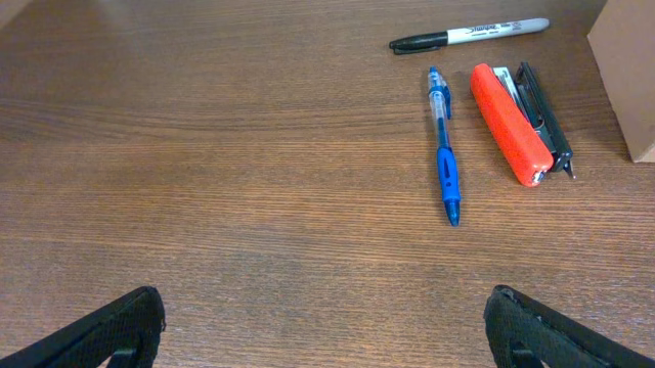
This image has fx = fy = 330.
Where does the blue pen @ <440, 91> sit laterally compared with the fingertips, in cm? Right by 9 cm
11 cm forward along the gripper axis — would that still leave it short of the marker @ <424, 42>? Yes
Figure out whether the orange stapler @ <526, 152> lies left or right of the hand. Right
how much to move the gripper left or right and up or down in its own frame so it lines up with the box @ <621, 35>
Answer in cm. Right by 21 cm, then up by 6 cm
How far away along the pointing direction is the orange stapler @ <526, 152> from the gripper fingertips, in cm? Around 12 cm
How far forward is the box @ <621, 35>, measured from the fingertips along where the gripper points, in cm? Around 19 cm
